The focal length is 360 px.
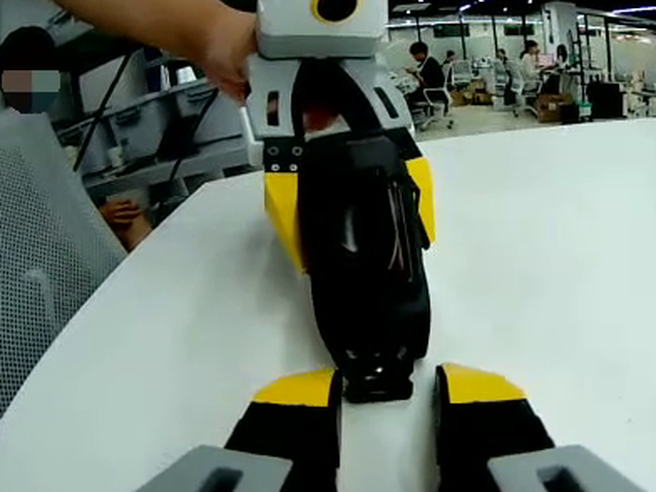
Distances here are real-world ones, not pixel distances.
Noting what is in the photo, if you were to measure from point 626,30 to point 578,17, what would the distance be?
838 millimetres

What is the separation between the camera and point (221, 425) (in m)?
0.125

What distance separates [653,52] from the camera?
9.596 feet

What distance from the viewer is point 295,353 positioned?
0.158 meters

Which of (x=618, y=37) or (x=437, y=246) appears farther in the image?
(x=618, y=37)

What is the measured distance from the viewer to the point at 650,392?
0.081 metres

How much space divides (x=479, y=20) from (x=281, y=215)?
5.872 metres

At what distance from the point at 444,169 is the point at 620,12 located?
20.495ft

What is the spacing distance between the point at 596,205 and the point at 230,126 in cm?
116.2

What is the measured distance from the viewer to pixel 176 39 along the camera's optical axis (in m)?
0.246

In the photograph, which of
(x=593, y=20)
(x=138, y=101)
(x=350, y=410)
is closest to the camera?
(x=350, y=410)

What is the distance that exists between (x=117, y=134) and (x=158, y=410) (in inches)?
56.72

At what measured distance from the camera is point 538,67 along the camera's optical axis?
3562mm

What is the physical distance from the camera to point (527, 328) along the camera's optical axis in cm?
13.5

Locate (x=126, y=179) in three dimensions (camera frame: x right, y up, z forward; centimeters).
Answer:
(-69.8, 19.8, 106.0)

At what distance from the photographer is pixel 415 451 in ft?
0.332

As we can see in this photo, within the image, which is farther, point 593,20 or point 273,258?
point 593,20

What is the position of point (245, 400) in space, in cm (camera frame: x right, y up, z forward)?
(-3.6, -6.4, 13.6)

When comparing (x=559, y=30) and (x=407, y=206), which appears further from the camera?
(x=559, y=30)

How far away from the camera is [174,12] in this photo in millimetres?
231

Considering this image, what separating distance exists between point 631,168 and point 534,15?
19.826ft

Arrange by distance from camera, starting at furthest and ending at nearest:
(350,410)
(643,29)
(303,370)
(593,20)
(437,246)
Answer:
1. (593,20)
2. (643,29)
3. (437,246)
4. (303,370)
5. (350,410)

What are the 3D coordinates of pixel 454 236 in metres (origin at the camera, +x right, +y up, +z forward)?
(0.084, 0.005, 0.226)
